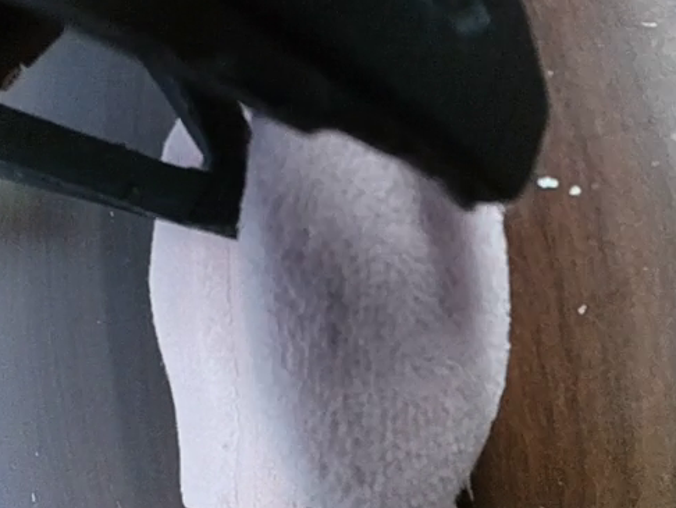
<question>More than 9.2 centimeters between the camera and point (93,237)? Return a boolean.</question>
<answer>True</answer>
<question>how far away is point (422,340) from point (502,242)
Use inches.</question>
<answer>2.1</answer>
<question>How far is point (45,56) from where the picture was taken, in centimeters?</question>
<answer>31.9</answer>
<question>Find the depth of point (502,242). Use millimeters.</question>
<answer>111</answer>
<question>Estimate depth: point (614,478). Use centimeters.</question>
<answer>9.1</answer>
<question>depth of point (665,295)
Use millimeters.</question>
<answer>88</answer>
